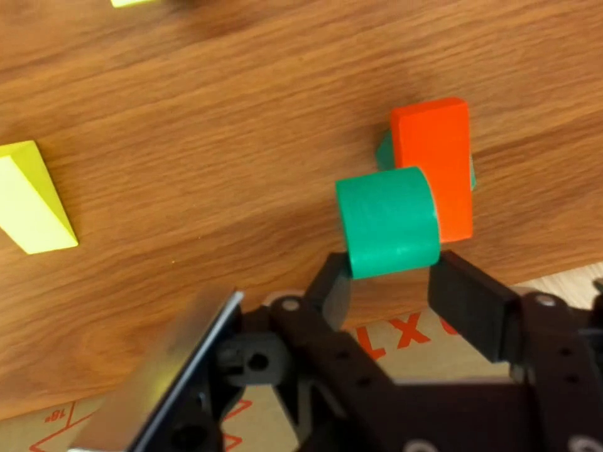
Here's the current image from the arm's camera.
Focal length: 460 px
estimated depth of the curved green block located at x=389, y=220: 148 millimetres
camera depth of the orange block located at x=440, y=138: 178 millimetres
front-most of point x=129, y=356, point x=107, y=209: point x=107, y=209
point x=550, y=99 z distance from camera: 232 millimetres
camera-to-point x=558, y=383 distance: 80 millimetres
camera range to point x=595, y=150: 245 millimetres
